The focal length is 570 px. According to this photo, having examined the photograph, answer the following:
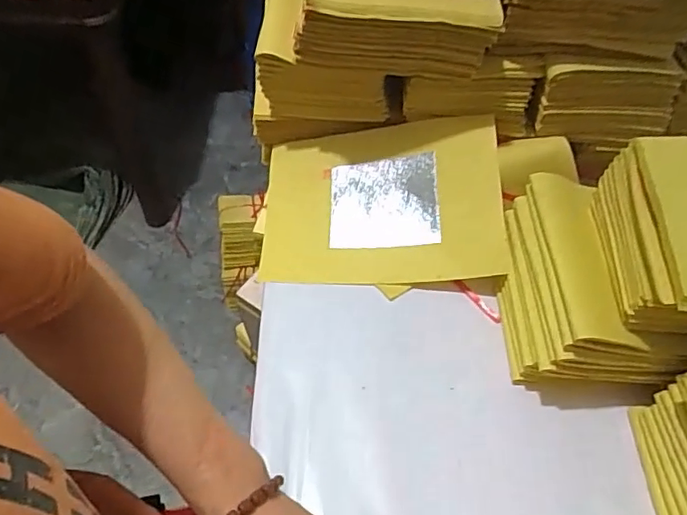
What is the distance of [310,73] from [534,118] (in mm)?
223

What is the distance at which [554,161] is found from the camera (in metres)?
0.556

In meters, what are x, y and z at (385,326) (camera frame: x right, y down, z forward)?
(0.037, 0.061, 0.501)

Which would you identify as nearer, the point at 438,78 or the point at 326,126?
the point at 438,78

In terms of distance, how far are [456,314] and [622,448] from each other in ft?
0.548

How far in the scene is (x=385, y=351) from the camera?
48.6 centimetres

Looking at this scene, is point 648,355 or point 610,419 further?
point 610,419

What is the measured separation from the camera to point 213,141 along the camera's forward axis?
2.023 meters

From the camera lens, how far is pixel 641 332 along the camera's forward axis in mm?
413

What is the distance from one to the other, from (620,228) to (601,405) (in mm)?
149

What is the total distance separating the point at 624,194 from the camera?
16.50 inches

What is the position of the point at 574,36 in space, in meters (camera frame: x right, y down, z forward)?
(0.202, -0.194, 0.498)

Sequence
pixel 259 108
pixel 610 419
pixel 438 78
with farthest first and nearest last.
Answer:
1. pixel 259 108
2. pixel 438 78
3. pixel 610 419

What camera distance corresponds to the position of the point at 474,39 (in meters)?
0.469

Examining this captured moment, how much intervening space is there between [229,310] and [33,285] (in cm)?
132.5

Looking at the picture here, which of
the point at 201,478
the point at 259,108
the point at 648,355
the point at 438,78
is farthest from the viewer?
the point at 259,108

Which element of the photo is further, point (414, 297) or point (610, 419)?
point (414, 297)

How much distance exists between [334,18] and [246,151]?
1.609 metres

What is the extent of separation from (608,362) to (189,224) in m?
1.533

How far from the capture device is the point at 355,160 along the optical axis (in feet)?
1.930

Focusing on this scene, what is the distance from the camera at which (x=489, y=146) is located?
537mm

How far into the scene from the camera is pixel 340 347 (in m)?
0.484

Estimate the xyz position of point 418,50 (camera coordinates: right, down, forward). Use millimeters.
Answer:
(64, -177, 483)
